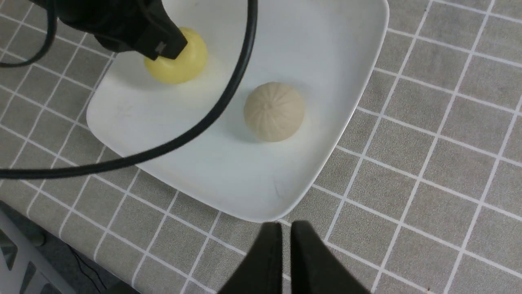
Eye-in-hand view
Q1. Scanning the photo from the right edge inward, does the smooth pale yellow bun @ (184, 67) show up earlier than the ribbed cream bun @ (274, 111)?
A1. No.

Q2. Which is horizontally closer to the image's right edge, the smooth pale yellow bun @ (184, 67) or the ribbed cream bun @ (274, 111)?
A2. The ribbed cream bun.

